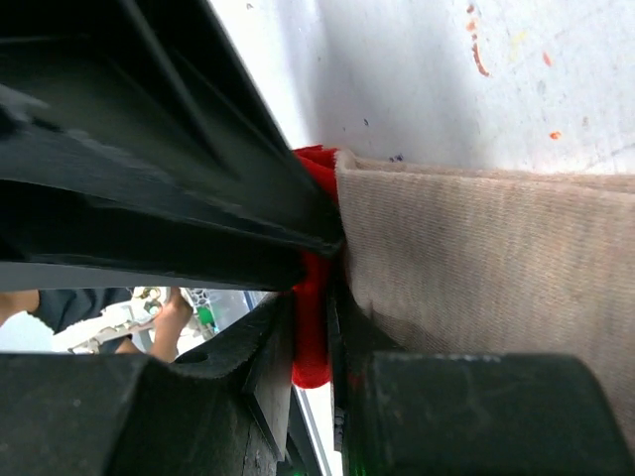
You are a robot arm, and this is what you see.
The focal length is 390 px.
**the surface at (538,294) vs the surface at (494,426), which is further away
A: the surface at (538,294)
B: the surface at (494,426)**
A

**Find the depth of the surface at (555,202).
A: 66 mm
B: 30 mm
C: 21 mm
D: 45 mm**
A

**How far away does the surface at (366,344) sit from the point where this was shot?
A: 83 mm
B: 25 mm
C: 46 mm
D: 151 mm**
A

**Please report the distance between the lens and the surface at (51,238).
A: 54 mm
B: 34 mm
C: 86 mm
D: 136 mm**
C

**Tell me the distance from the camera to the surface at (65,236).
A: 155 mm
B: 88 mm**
B

